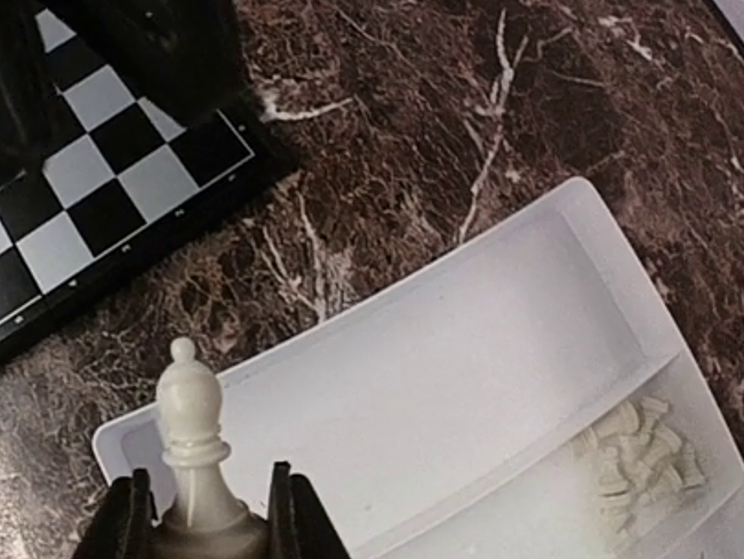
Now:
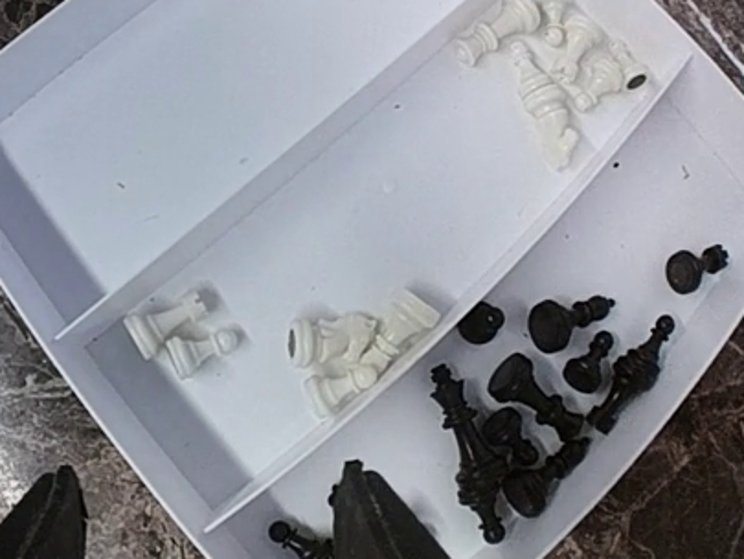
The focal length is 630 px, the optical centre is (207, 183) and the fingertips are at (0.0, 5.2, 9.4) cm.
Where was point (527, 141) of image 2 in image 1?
[589, 526]
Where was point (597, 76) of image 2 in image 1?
[663, 477]
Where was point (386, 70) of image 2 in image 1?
[505, 468]
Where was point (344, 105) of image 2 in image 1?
[467, 486]
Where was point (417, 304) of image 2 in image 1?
out of view
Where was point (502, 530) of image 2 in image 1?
out of view
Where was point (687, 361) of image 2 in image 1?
out of view
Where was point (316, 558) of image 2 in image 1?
out of view
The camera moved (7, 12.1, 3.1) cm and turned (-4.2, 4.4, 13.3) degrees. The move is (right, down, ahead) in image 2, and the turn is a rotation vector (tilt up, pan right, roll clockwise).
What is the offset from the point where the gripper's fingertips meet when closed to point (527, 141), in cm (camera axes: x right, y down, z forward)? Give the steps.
Match in image 1: (589, 526)
Lens distortion: too large to triangulate
Estimated depth ≈ 23.1 cm
Right of the camera ≈ 12.9 cm
Down from the camera ≈ -1.7 cm
Offset = (right, down, depth) − fingertips = (12.9, -1.7, 23.1) − (0.0, 5.2, 9.4) = (12.9, -6.9, 13.7) cm
Is that point where the fingertips would close? no
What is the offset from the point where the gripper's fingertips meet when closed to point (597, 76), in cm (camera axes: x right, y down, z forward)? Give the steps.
Match in image 1: (663, 477)
Lens distortion: too large to triangulate
Estimated depth ≈ 22.5 cm
Right of the camera ≈ 16.2 cm
Down from the camera ≈ -4.4 cm
Offset = (right, down, depth) − fingertips = (16.2, -4.4, 22.5) − (0.0, 5.2, 9.4) = (16.2, -9.6, 13.1) cm
Is that point where the fingertips would close? no
